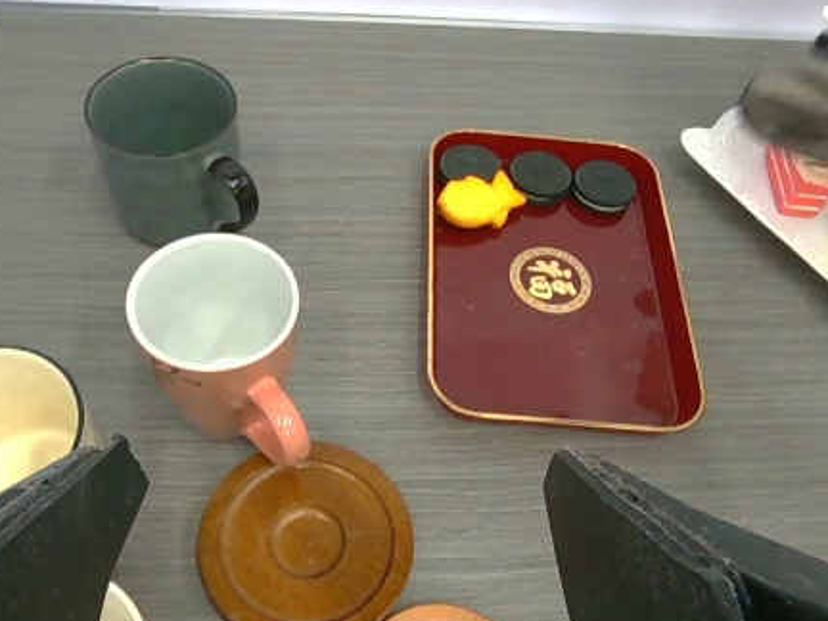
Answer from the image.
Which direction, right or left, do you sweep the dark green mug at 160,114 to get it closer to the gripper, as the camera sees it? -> right
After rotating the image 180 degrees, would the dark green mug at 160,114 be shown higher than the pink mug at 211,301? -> no
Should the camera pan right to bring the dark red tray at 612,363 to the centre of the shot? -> yes
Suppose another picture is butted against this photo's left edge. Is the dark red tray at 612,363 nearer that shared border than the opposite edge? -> no
